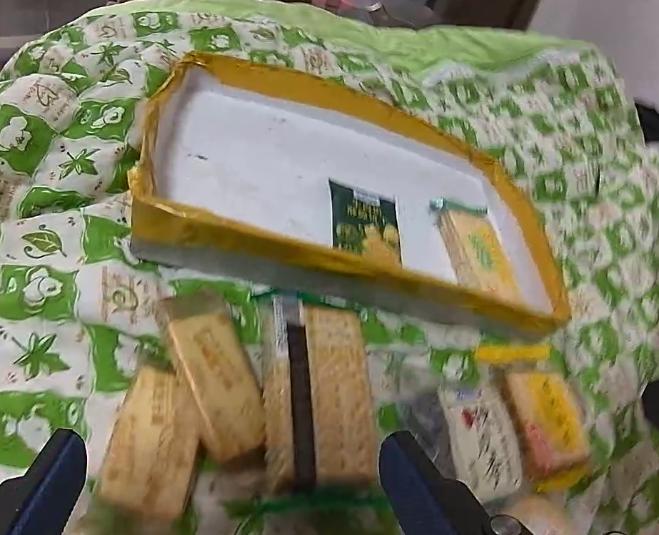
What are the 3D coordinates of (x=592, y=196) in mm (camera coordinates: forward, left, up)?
(433, -305, 87)

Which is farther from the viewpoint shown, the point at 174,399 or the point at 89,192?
the point at 89,192

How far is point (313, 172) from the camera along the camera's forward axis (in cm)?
31.9

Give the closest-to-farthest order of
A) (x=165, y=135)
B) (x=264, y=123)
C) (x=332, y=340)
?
1. (x=332, y=340)
2. (x=165, y=135)
3. (x=264, y=123)

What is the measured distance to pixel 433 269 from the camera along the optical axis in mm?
305

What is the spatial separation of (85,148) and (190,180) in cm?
7.1

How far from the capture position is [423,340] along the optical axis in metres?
0.25

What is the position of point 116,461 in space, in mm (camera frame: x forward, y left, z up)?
(146, 82, -77)

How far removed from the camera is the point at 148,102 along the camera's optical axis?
240 millimetres

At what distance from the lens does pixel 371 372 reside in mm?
226

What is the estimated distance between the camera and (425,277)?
0.23m

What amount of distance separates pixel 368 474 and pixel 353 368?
5.0 cm

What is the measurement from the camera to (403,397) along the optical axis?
226 millimetres

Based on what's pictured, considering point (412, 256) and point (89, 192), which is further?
point (412, 256)

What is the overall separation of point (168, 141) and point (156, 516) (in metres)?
0.23

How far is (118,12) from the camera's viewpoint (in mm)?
460

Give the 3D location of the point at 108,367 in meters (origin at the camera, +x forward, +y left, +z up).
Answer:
(0.177, 0.100, -0.045)

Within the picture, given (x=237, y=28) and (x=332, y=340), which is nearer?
(x=332, y=340)

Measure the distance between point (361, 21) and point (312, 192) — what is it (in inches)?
37.48

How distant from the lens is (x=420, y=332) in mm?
251

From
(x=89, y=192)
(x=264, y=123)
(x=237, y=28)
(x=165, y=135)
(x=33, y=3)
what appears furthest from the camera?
(x=33, y=3)

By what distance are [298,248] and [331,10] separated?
3.399ft

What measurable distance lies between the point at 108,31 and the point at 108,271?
298 millimetres
